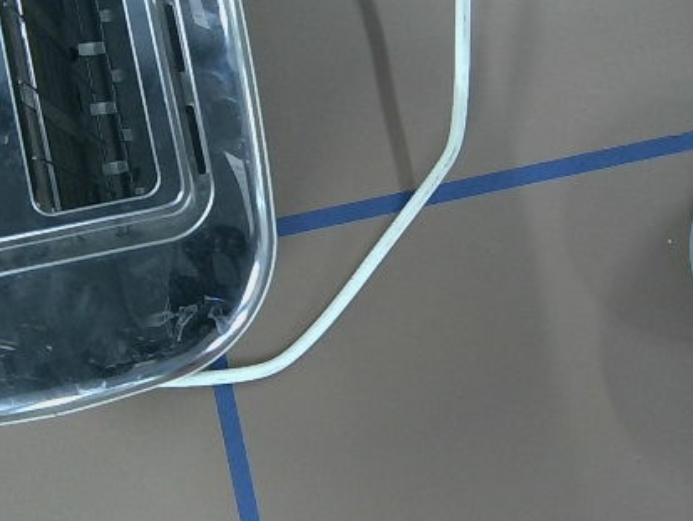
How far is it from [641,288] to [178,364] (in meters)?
0.292

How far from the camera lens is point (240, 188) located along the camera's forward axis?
229mm

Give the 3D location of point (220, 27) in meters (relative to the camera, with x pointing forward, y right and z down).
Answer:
(0.228, -0.038, -0.070)

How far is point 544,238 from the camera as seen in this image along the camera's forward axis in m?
0.425

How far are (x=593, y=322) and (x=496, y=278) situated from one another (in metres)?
0.057

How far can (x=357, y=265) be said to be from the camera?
1.354 ft

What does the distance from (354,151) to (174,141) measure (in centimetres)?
19.6

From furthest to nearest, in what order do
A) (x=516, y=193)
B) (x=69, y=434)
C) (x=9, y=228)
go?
(x=516, y=193)
(x=69, y=434)
(x=9, y=228)

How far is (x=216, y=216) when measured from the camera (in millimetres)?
227

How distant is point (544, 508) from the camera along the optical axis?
423mm

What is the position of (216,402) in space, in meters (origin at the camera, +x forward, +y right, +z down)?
(0.404, -0.067, 0.074)

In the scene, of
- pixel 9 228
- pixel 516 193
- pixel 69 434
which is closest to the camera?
pixel 9 228

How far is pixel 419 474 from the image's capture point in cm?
41.6

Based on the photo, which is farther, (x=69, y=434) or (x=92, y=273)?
(x=69, y=434)

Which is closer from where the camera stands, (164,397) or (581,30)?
(164,397)

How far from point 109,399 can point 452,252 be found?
0.763 feet

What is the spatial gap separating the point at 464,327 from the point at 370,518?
0.110 meters

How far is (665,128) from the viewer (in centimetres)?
43.4

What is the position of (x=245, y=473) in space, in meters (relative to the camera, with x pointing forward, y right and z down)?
(0.405, -0.052, 0.110)

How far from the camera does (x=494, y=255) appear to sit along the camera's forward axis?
42.2 cm

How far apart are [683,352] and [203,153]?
1.031 feet

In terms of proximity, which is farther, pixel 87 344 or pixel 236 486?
pixel 236 486

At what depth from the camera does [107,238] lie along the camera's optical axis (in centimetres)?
22.3
